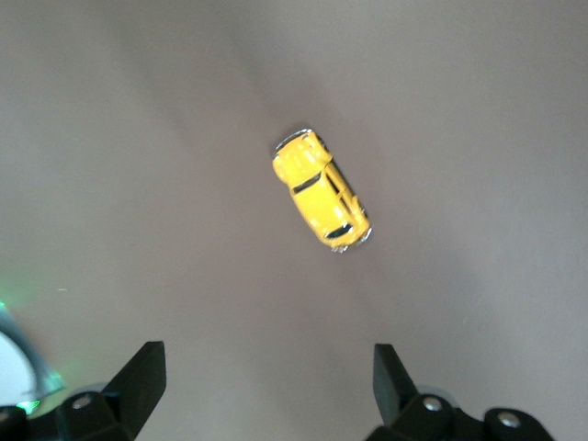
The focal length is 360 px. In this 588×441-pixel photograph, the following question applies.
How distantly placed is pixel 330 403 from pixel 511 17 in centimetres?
40.3

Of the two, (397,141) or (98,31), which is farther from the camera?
(98,31)

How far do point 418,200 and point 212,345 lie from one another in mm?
287

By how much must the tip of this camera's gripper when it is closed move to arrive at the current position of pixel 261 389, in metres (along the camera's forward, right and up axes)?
(0.261, -0.031, -0.141)

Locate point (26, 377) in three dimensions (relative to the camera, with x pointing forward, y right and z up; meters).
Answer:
(0.520, -0.398, -0.229)

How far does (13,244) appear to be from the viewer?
1.476 feet

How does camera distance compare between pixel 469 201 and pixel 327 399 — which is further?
pixel 327 399

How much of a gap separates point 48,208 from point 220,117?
9.91 inches

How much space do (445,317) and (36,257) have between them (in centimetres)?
48.7

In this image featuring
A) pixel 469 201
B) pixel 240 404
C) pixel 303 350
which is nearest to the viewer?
pixel 469 201

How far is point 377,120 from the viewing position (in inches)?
11.60

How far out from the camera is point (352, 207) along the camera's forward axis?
11.91 inches

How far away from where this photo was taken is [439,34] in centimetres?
26.3

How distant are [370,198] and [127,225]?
26.7 cm

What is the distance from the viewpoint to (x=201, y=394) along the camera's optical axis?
1.489 feet

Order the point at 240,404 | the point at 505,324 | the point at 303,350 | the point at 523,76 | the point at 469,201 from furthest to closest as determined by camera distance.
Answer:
the point at 240,404 → the point at 303,350 → the point at 505,324 → the point at 469,201 → the point at 523,76

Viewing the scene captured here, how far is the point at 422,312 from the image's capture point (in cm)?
34.1

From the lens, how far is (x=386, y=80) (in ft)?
0.926

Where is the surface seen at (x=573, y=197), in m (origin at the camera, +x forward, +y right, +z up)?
(0.277, 0.218, 0.019)

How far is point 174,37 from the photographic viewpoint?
31.2cm

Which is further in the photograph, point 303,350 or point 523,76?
point 303,350

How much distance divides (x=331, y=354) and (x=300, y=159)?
21.6 cm

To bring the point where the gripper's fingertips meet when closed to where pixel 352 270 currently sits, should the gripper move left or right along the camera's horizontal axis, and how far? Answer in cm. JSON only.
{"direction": "right", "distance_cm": 6.5}

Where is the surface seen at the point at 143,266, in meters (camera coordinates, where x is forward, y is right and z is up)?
(0.408, -0.175, -0.052)

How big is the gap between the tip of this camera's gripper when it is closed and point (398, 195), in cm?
19.6

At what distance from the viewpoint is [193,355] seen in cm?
43.4

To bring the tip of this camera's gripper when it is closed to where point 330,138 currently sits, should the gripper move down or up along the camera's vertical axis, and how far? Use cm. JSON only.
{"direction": "up", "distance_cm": 13.2}
